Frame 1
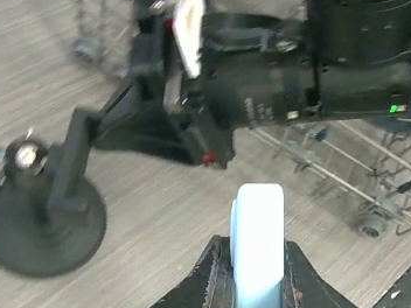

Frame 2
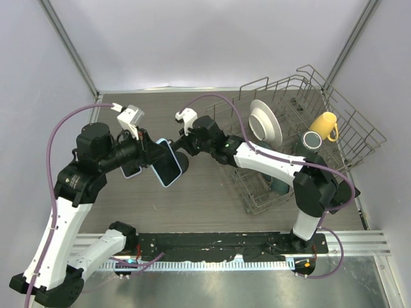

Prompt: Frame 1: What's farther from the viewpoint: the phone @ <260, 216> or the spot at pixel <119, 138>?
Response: spot at pixel <119, 138>

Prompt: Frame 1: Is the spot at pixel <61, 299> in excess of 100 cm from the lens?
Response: No.

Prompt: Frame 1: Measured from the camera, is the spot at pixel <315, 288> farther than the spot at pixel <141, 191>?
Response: No.

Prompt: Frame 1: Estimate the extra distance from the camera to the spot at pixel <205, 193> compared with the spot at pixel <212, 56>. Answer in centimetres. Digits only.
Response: 26.8

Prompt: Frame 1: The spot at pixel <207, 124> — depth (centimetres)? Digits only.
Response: 24.2

